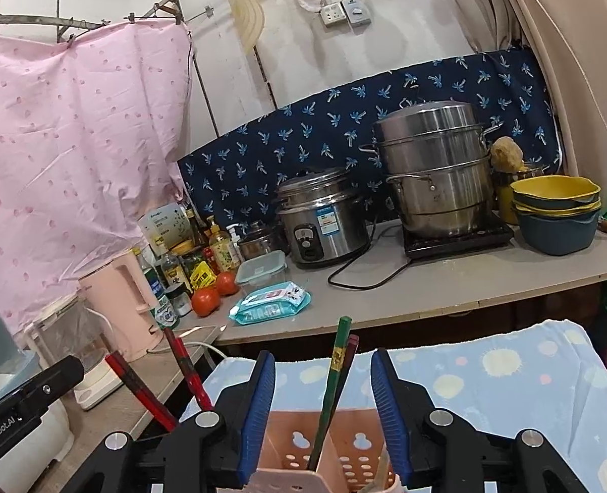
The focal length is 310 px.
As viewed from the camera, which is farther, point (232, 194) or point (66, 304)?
point (232, 194)

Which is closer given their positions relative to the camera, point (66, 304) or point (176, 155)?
point (66, 304)

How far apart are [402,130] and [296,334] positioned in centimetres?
51.5

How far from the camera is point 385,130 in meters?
0.717

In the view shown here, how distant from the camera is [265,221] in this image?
4.188 ft

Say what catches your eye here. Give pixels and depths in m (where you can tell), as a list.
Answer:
- green chopstick (336, 377): 0.205 m
- pale wooden utensil (379, 473)
- red chopsticks (184, 362): 0.273 m

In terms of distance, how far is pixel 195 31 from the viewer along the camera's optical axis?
3.684ft

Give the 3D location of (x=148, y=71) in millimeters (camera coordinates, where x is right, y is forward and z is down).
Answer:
(-630, 1014, -724)

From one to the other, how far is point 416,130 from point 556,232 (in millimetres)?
387

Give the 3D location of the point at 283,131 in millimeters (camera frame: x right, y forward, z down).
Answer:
(-75, 1089, -419)

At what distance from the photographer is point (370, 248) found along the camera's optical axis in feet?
3.106

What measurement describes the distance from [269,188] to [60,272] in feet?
2.650

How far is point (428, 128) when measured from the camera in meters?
0.628

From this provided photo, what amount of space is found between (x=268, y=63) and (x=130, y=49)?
572 mm

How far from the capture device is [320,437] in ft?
0.703

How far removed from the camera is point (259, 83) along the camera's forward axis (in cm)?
115.7

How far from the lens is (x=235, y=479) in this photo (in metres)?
0.059

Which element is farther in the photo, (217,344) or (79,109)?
(79,109)
